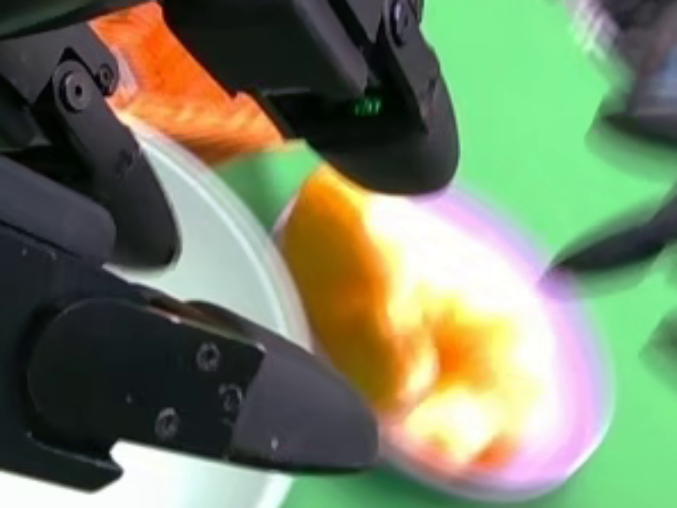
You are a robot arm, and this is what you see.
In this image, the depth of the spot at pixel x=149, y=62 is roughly 472mm.
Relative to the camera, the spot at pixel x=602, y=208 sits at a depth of 648mm.
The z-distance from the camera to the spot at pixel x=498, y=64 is 702mm.
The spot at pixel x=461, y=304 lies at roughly 452mm from the camera.
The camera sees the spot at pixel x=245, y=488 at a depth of 316mm.
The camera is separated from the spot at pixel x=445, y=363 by 439mm.
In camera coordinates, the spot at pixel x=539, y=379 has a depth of 479mm.
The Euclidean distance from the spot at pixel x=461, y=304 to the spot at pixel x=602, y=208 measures 240mm.
